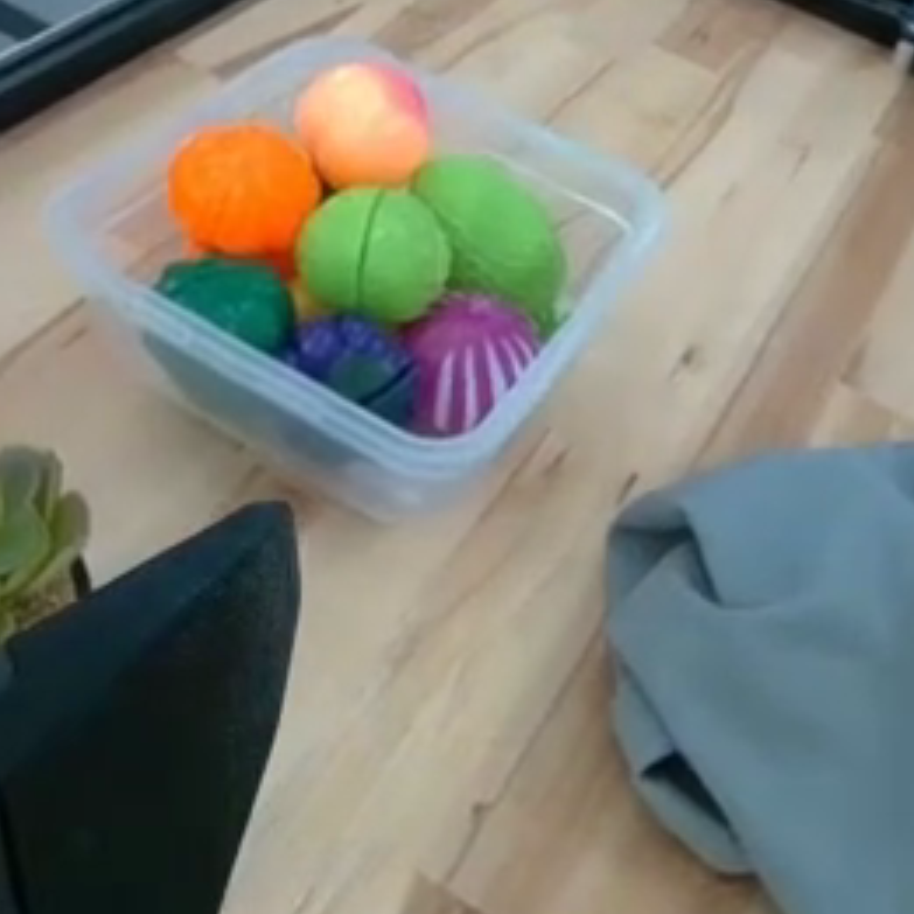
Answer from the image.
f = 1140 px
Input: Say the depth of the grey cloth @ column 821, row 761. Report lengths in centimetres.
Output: 31.2 centimetres, roughly.
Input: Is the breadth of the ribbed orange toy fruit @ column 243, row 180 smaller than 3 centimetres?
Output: No
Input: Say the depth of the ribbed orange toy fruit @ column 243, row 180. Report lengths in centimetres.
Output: Estimated at 38.4 centimetres.
